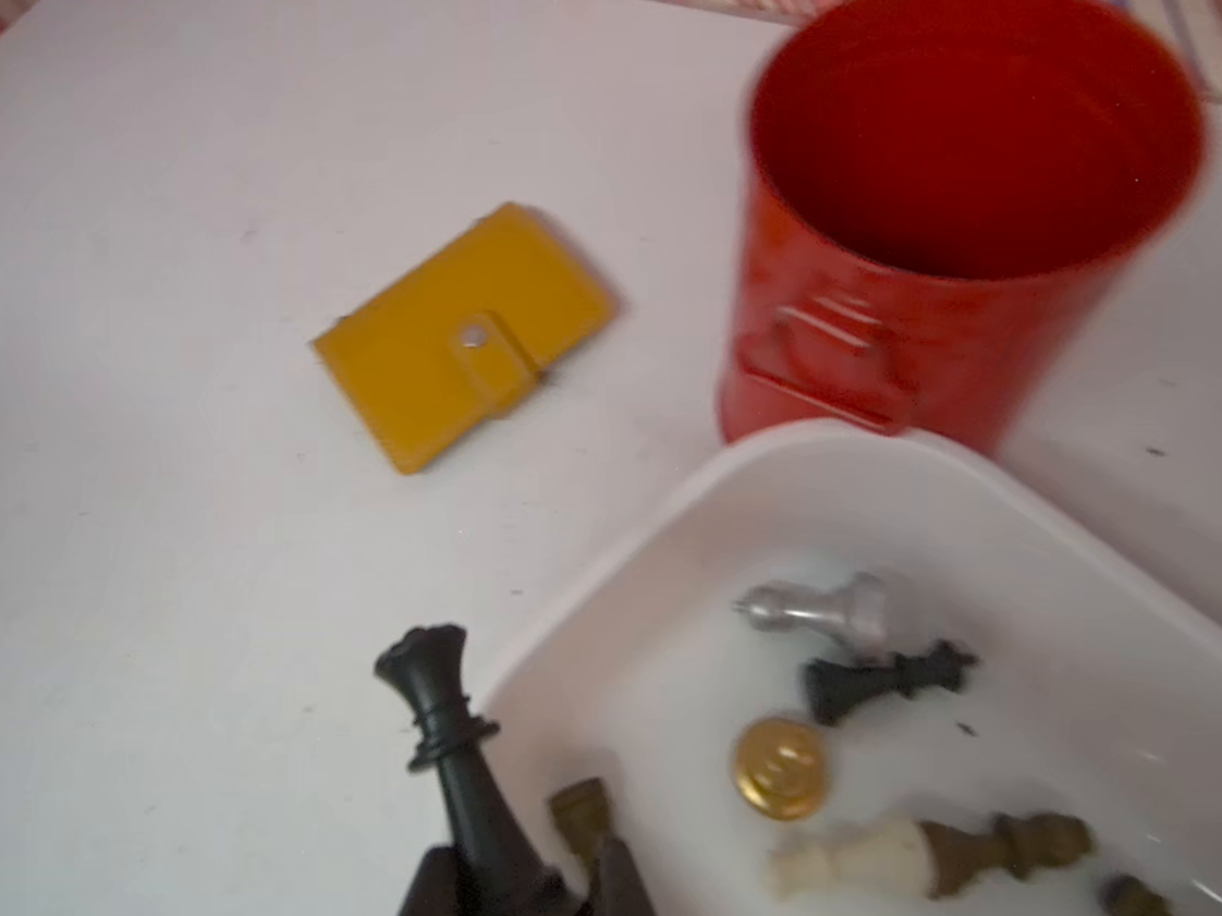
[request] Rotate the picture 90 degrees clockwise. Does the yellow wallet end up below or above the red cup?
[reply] above
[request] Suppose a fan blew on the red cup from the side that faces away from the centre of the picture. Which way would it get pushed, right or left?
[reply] left
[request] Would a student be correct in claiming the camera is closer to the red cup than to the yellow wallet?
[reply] yes
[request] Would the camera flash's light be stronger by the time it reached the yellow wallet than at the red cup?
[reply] no
